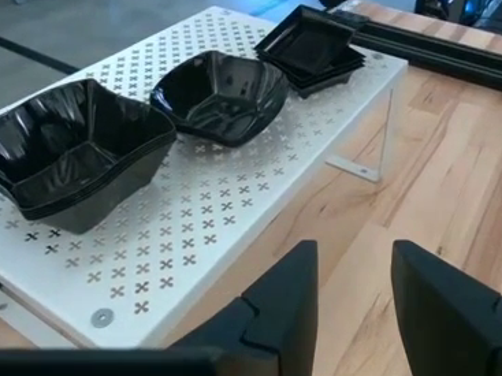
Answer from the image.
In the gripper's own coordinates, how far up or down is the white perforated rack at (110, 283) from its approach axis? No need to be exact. 6 centimeters down
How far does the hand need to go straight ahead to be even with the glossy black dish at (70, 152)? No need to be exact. 16 centimeters
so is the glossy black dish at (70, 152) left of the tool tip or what yes
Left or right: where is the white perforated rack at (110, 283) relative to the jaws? left
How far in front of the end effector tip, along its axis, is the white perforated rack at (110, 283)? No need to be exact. 8 centimeters
